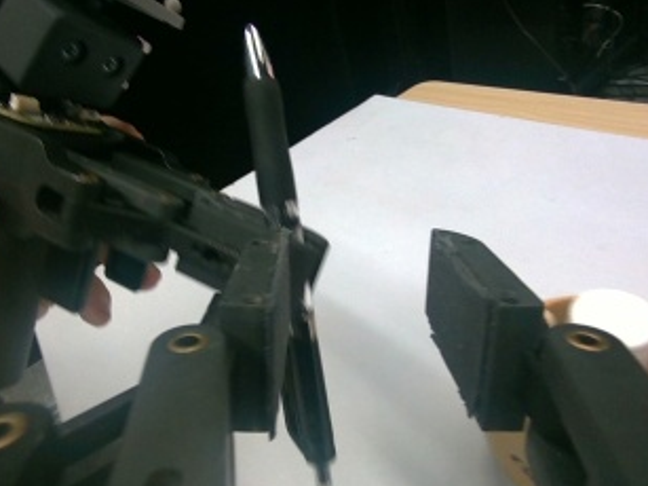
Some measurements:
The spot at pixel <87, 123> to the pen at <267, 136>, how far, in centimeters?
They're about 7.5 centimeters apart.

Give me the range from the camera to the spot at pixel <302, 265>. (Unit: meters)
Close to 0.136 meters.

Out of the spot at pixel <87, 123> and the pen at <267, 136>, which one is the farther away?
The spot at pixel <87, 123> is further away.

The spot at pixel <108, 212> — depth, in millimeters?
Somewhere near 128 millimeters.

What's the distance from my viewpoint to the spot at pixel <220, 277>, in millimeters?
138 millimeters or so.

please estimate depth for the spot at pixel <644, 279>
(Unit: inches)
I'd estimate 11.1 inches.

